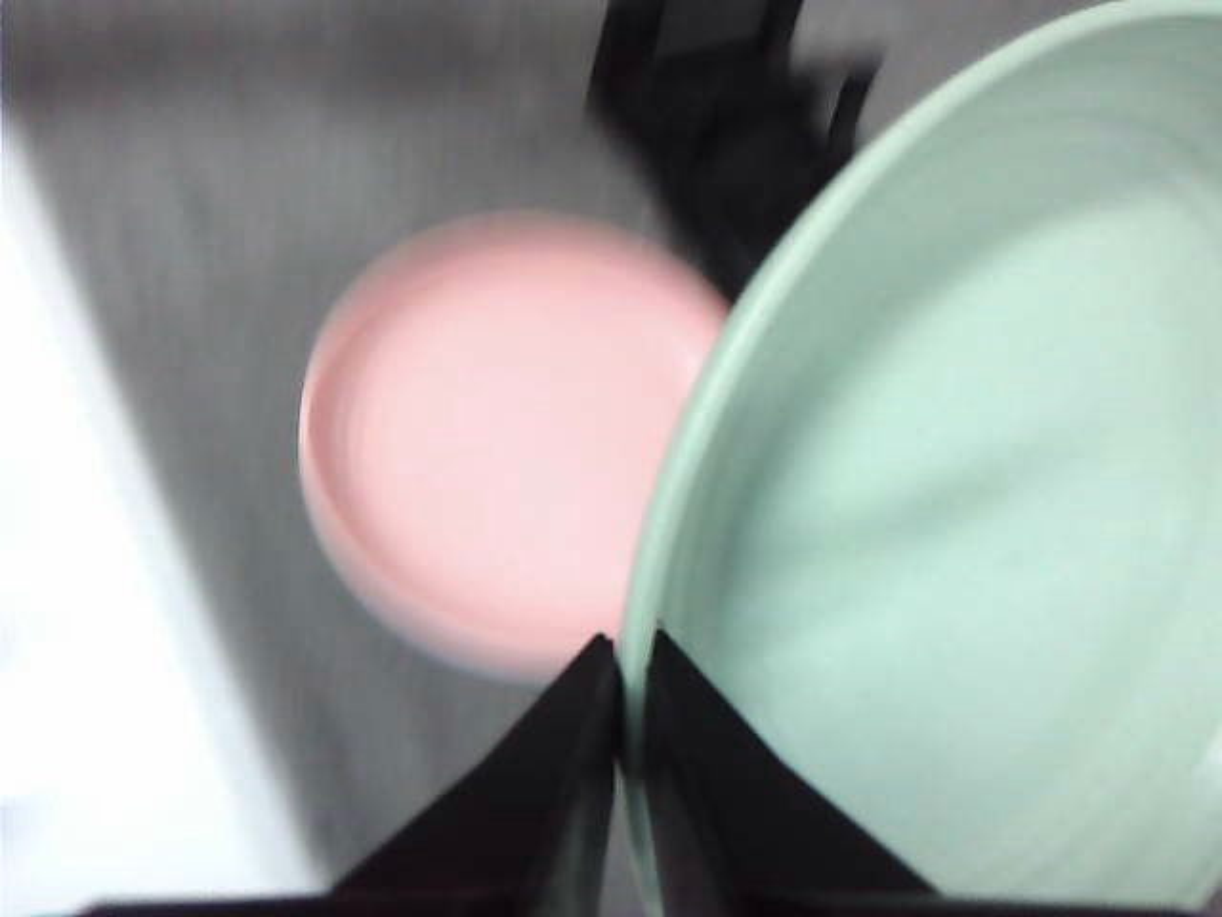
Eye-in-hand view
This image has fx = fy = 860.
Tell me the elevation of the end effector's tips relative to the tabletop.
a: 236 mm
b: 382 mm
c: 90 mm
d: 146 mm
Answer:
a: 236 mm
